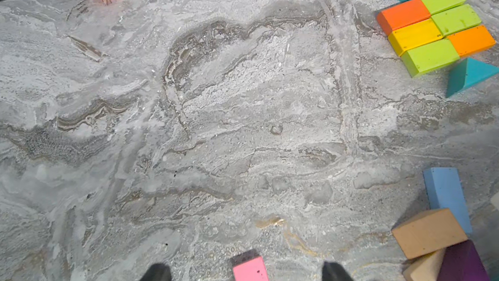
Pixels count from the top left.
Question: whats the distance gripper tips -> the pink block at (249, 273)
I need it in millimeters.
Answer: Something like 189 mm.

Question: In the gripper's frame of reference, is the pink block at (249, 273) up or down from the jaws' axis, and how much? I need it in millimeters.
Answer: The up/down offset of the pink block at (249, 273) from the tool axis, in gripper coordinates, is 151 mm down.

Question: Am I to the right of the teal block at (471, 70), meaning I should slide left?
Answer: no

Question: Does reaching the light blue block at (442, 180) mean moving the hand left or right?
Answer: From what I can see, right.

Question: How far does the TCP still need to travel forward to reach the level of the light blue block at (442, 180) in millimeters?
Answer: The light blue block at (442, 180) is 178 mm ahead.

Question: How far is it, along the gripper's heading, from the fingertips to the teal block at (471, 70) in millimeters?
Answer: Still 255 mm.

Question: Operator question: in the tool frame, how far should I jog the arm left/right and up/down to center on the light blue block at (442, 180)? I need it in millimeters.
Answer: The in-plane displacement from the gripper axis to the light blue block at (442, 180) amounts to 200 mm to the right and 105 mm down.

